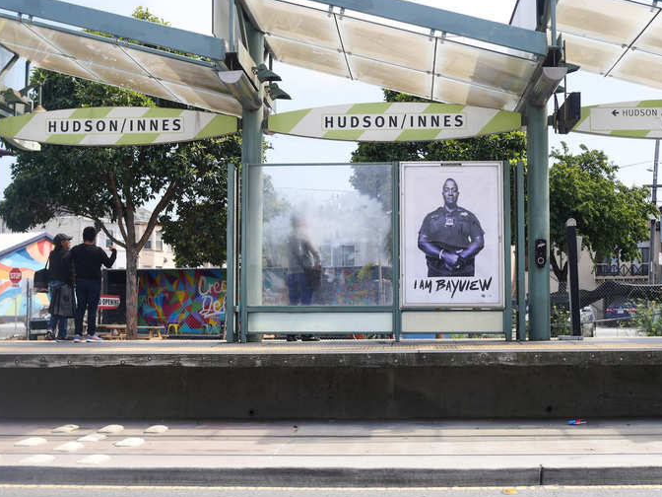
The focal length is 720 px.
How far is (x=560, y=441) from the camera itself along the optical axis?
22.4 feet

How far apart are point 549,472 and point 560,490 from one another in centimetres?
21

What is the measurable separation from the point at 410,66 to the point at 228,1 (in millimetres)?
2531

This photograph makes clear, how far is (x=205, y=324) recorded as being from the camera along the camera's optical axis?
2771 cm

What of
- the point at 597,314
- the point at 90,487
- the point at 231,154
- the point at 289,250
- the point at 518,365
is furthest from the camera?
the point at 597,314

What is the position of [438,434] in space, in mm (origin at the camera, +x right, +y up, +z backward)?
(1088, -1873, -7243)

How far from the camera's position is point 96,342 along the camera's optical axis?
938 cm

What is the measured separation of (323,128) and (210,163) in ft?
44.5

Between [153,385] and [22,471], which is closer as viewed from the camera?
[22,471]

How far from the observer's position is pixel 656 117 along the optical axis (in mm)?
9127

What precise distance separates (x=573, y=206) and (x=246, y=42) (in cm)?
2829

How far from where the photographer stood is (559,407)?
7903 mm

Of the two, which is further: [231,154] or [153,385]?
[231,154]

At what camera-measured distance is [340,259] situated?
8.66m

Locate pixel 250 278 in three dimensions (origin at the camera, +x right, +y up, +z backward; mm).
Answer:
(-983, -368, -8810)

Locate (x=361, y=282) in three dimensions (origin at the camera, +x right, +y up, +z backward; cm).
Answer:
(36, -40, -856)

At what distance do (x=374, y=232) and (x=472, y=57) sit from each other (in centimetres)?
243

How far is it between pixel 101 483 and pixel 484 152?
70.6 ft

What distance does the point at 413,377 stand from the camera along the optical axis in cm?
802

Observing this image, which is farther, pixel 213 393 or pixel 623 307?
pixel 623 307

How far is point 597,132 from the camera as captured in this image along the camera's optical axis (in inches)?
356

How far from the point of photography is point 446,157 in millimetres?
24840

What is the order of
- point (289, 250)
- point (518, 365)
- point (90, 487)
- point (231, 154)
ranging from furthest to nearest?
point (231, 154) > point (289, 250) > point (518, 365) > point (90, 487)
